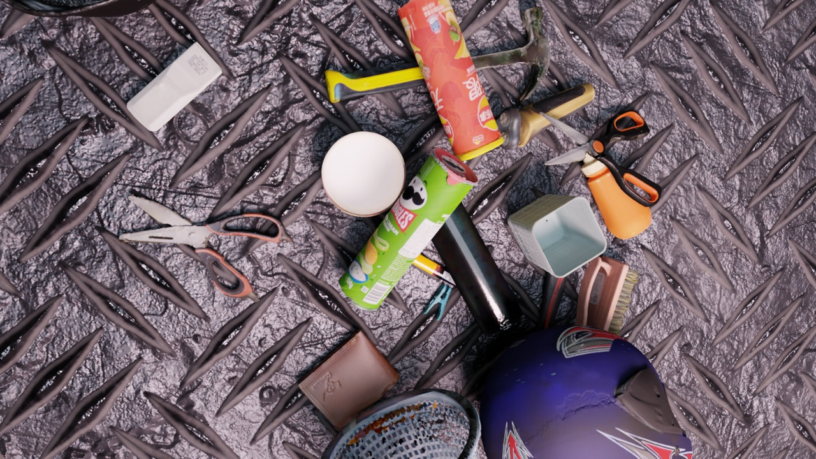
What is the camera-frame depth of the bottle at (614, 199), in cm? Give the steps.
Opposite edges: (581, 165), (646, 229)
True span across the view ≈ 13.8 cm
Span in pixels = √((646 − 581)² + (229 − 165)²) = 91 px
Focal length ≈ 580 px
Distance = focal length × true span / span in pixels = 580 × 13.8 / 91 = 88.0 cm
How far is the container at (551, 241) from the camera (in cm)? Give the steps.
Opposite edges: (524, 255), (594, 214)
True span across the view ≈ 11.7 cm
Span in pixels = √((594 − 524)² + (255 − 214)²) = 81 px
Distance = focal length × true span / span in pixels = 580 × 11.7 / 81 = 83.8 cm
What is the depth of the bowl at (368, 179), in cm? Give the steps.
Opposite edges: (363, 131), (363, 217)
True span across the view ≈ 11.8 cm
Span in pixels = 217 − 131 = 86 px
Distance = focal length × true span / span in pixels = 580 × 11.8 / 86 = 79.6 cm
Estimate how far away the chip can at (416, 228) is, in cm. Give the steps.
Opposite edges: (460, 159), (351, 299)
True span across the view ≈ 23.6 cm
Span in pixels = √((460 − 351)² + (299 − 159)²) = 177 px
Distance = focal length × true span / span in pixels = 580 × 23.6 / 177 = 77.3 cm
